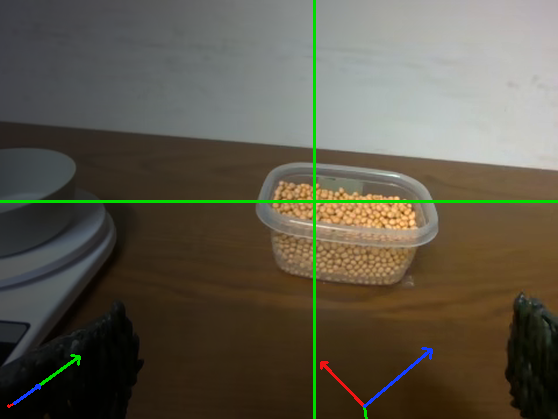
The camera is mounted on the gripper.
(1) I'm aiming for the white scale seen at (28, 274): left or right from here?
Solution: left
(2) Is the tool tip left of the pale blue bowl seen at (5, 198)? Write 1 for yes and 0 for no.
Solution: 0
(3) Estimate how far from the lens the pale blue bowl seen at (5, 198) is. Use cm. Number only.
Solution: 34.4
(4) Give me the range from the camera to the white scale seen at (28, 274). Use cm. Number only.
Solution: 28.2
